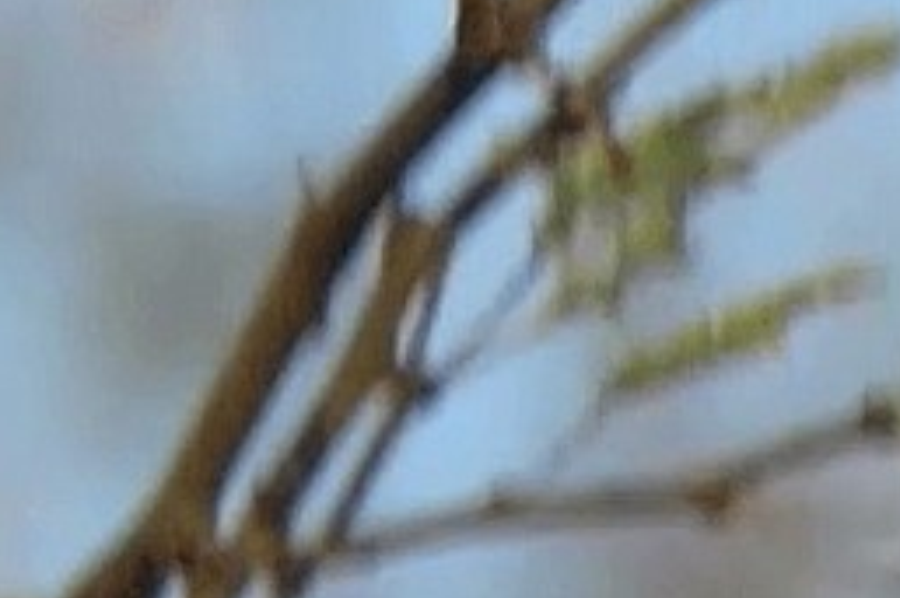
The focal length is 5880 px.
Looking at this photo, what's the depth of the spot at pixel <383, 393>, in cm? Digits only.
44.5

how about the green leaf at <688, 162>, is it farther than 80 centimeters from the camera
No

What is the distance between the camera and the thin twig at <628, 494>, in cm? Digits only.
44.3

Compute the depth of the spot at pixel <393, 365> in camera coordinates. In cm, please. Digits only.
43.8

